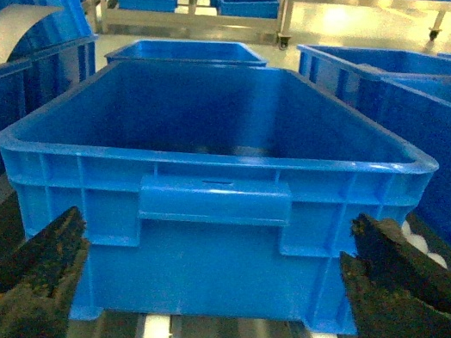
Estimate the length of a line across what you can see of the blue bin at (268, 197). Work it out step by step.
Physical span: about 28.7 cm
Edge pixels: (12, 184), (414, 205)
Span in pixels = sqrt((414 - 12)^2 + (205 - 184)^2) = 403 px
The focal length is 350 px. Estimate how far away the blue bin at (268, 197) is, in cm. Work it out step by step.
Distance = focal length * physical span / span in pixels = 350 * 28.7 / 403 = 24.9 cm
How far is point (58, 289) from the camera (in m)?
0.08
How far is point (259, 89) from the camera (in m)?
0.62
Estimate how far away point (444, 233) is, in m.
0.43
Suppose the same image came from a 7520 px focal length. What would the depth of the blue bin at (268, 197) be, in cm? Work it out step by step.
Distance = focal length * physical span / span in pixels = 7520 * 28.7 / 403 = 535.5 cm
